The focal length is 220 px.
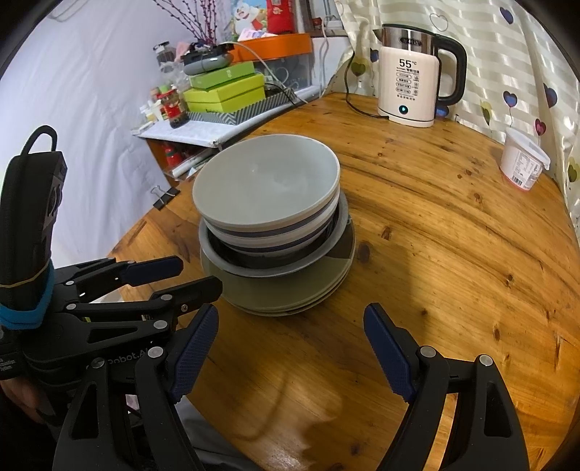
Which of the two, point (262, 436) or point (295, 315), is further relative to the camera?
point (295, 315)

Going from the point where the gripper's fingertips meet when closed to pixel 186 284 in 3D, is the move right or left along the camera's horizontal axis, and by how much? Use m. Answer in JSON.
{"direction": "left", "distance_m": 0.067}

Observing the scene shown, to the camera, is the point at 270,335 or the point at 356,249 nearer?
the point at 270,335

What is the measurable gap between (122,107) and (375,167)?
43.31 inches

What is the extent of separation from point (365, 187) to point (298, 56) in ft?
2.00

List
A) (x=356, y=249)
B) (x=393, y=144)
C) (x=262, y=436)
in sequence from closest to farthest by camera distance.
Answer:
(x=262, y=436) < (x=356, y=249) < (x=393, y=144)

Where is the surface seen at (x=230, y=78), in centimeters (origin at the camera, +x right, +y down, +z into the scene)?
(-15.4, -44.1, 44.8)

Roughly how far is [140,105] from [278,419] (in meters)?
1.21

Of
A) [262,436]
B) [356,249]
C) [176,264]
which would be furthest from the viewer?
[356,249]

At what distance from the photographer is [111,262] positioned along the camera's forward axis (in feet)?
0.48

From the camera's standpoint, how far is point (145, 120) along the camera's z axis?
2.530 ft

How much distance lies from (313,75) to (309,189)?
0.75 meters

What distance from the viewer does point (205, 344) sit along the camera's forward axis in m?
0.09

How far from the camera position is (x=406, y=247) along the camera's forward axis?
214 millimetres

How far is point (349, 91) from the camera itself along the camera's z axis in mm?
581

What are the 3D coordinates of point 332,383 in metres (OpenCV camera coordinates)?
(0.034, 0.109, 0.151)

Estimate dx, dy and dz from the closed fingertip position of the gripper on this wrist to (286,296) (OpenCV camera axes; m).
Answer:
(-0.003, 0.002, 0.039)

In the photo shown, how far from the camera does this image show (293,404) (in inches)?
5.68

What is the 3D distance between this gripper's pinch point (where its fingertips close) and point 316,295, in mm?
43

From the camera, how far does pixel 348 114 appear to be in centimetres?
43.8

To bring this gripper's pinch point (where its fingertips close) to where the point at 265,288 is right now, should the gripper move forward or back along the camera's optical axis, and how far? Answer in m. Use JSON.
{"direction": "forward", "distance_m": 0.044}

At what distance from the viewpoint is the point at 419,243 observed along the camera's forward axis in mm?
214

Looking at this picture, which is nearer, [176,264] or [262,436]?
[262,436]

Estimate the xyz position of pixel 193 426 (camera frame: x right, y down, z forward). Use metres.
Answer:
(-0.086, 0.161, 0.135)

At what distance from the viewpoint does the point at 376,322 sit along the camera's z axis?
9.4 cm

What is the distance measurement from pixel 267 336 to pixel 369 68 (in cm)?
73.5

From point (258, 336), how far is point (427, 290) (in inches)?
6.45
